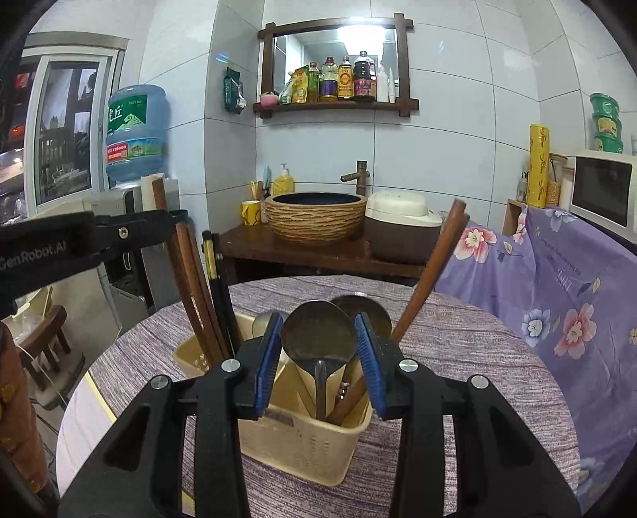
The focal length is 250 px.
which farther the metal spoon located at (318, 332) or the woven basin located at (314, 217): the woven basin
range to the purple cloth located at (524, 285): 589 mm
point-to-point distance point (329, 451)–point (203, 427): 114 mm
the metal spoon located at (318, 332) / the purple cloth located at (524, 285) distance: 824 mm
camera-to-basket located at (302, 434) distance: 121 mm
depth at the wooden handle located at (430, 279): 122 mm
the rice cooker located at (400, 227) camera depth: 626 mm
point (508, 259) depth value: 580 mm
